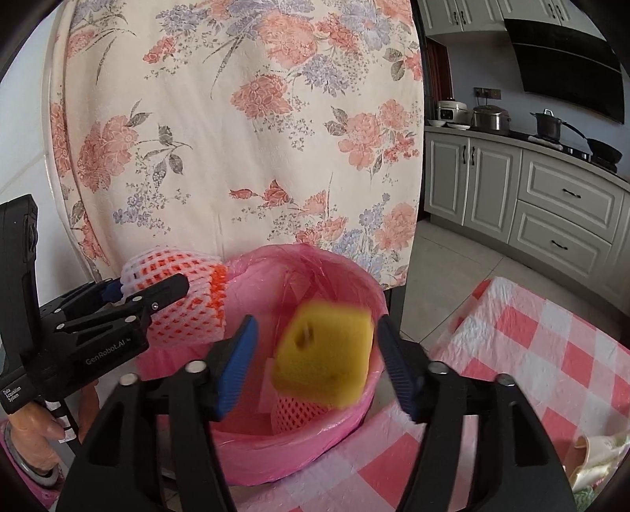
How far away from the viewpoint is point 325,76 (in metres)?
0.32

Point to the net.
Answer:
(181,303)

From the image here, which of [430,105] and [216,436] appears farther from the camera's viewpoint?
[430,105]

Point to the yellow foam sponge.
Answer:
(325, 351)

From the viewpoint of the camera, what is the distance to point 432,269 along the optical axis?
1.36 metres

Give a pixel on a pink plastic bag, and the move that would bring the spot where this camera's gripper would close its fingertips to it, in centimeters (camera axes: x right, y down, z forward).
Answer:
(354, 288), offset (3.7, -0.8, 11.3)

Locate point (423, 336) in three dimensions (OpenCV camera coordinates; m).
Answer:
(0.481, 0.342, 0.979)

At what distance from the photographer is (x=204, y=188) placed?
311 millimetres

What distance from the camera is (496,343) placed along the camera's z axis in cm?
21.4

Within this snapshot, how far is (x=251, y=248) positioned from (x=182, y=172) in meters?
0.17

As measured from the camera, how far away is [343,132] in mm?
382

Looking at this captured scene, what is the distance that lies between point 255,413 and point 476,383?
0.24 meters

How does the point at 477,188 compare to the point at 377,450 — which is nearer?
the point at 377,450

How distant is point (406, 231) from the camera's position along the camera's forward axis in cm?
55.7

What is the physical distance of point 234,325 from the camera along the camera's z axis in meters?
0.31

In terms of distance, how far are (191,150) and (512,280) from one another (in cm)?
163.3

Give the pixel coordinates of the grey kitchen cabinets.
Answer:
(551,197)

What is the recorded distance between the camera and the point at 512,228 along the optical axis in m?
1.19

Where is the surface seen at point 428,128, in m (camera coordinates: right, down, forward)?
(0.818, -0.965, 1.451)

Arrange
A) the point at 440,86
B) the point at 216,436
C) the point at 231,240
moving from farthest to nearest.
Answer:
the point at 440,86 > the point at 231,240 > the point at 216,436

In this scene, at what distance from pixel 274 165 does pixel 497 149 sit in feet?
4.89
